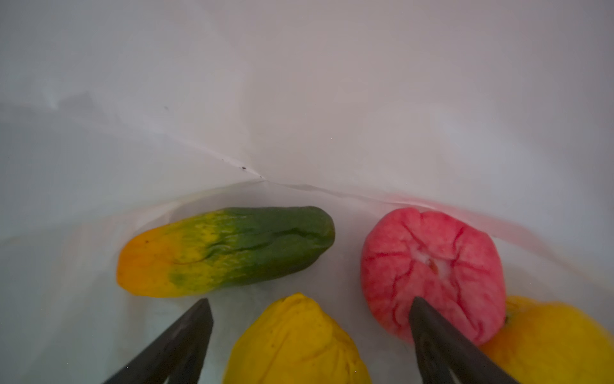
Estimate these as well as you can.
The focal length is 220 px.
Tell me whether the red fruit at (431, 258) or the orange-green fruit at (551, 344) is closer to the end effector's fingertips.
the red fruit

